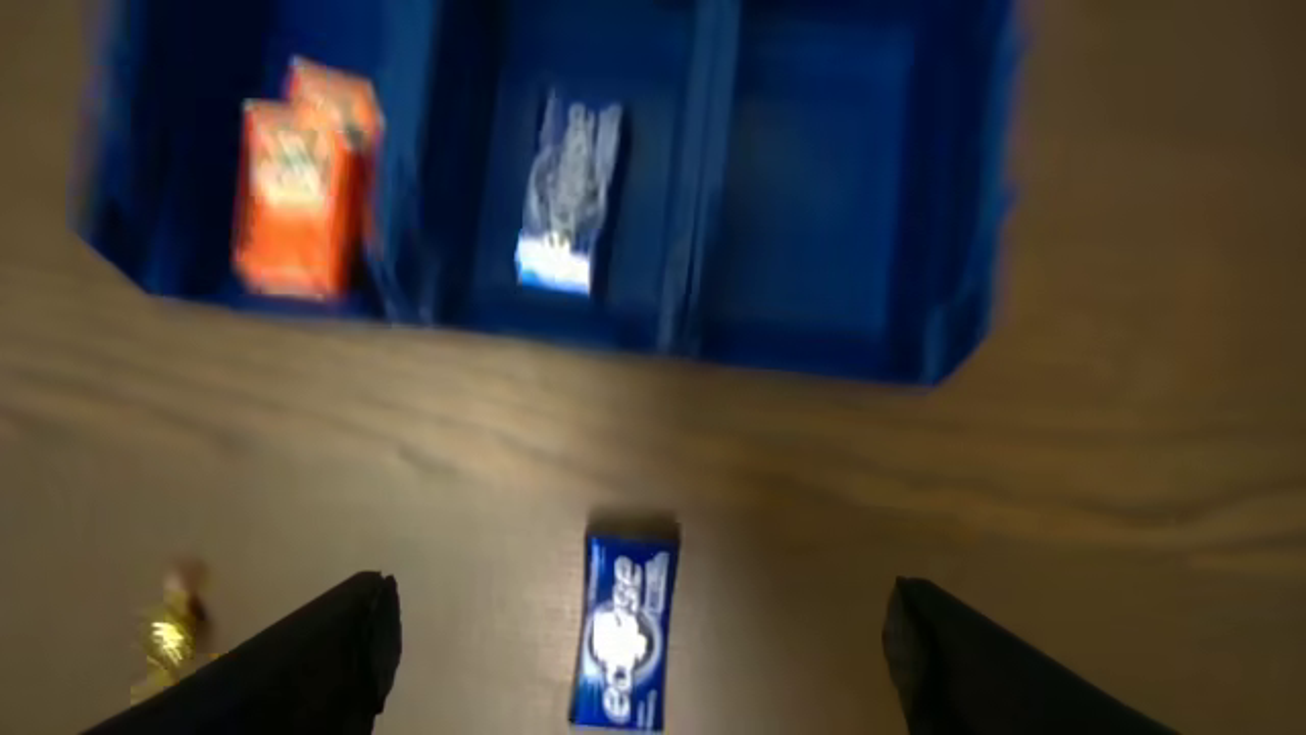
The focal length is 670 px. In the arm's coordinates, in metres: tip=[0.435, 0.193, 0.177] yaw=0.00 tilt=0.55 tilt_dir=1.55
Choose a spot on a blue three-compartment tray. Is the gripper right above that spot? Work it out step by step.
Blue three-compartment tray: pixel (805, 217)
Spot straight below the gripper: (645, 470)
Gap right in the picture ≈ 0.067 m
Gap up in the picture ≈ 0.112 m
Picture right, in the arm's axes = (cos(yaw), sin(yaw)) = (cos(0.00), sin(0.00)) = (1.000, 0.000)
Picture up, in the arm's axes = (-sin(yaw), cos(yaw)) = (0.000, 1.000)
Move = gap right * picture right + gap up * picture up = 0.067 * (1.000, 0.000) + 0.112 * (0.000, 1.000) = (0.067, 0.112) m
New position = tip + move = (0.435, 0.193) + (0.067, 0.112) = (0.502, 0.305) m
Length of the move = sqrt(0.067^2 + 0.112^2) = 0.131 m
Lined up (within 0.02 m)? 0.131 >= 0.02, so no
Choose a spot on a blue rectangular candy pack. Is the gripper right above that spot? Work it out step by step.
Blue rectangular candy pack: pixel (619, 695)
Spot straight below the gripper: (645, 470)
Gap right in the picture ≈ -0.008 m
Gap up in the picture ≈ -0.085 m
Picture right, in the arm's axes = (cos(yaw), sin(yaw)) = (cos(0.00), sin(0.00)) = (1.000, 0.000)
Picture up, in the arm's axes = (-sin(yaw), cos(yaw)) = (0.000, 1.000)
Move = gap right * picture right + gap up * picture up = -0.008 * (1.000, 0.000) + (-0.085) * (0.000, 1.000) = (-0.008, -0.085) m
New position = tip + move = (0.435, 0.193) + (-0.008, -0.085) = (0.427, 0.108) m
Length of the move = sqrt((-0.008)^2 + (-0.085)^2) = 0.085 m
Lined up (within 0.02 m)? 0.085 >= 0.02, so no
